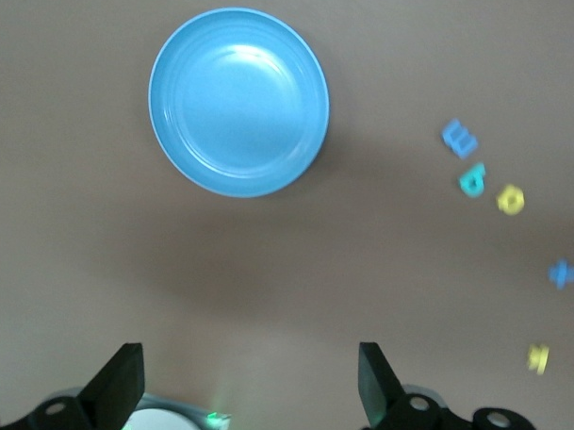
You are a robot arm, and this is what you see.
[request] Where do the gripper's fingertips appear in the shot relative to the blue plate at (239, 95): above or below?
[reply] below
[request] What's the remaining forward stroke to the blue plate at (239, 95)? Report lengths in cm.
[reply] 25.8 centimeters
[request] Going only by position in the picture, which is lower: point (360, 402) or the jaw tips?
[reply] point (360, 402)
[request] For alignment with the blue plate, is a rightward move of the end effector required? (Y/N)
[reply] N
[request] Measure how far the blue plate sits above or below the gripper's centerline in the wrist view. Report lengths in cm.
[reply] up: 17.0 centimeters
